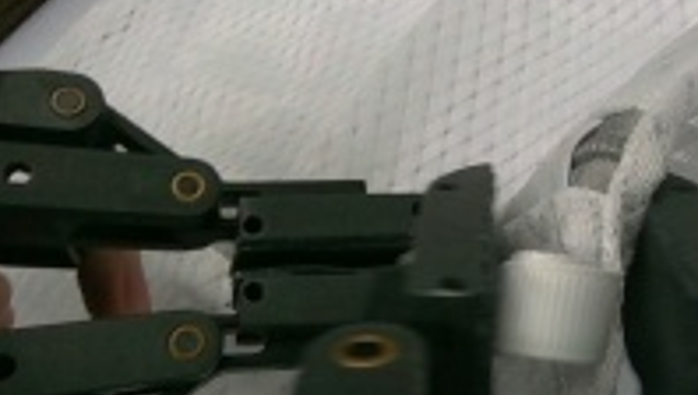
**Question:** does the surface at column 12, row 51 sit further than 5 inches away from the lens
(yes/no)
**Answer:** Yes

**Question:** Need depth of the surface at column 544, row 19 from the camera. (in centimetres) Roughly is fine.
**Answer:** Looks like 21 centimetres.

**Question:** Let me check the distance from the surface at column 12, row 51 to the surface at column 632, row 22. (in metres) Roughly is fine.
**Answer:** Around 0.23 metres.

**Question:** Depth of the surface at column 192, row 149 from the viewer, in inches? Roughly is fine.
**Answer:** It's 9 inches away.

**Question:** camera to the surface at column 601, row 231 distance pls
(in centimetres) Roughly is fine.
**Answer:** It's about 9 centimetres away.

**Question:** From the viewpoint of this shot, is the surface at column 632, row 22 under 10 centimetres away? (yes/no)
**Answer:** No

